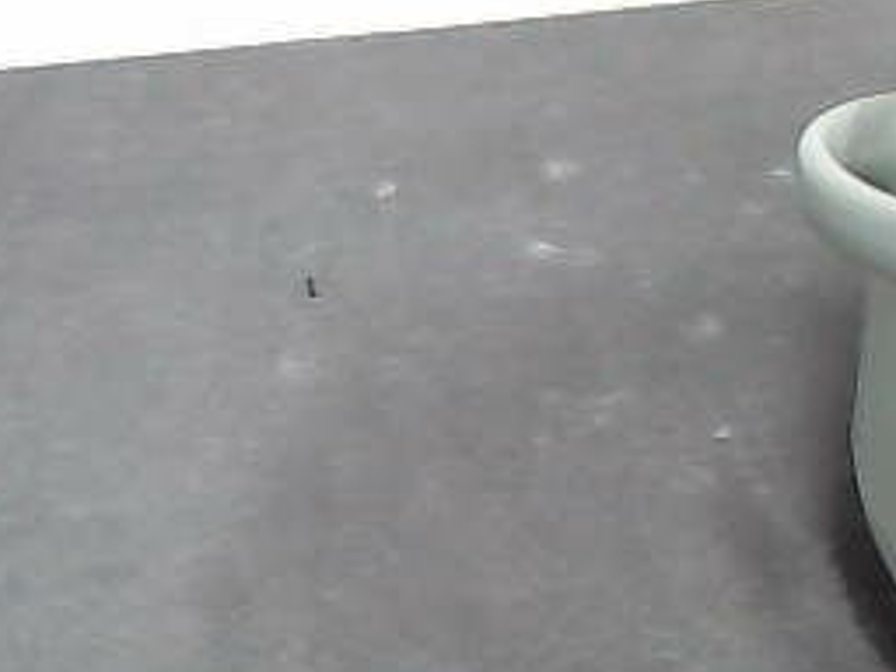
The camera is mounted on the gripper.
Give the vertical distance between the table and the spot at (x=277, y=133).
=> 0.0 cm
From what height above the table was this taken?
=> 20.9 cm
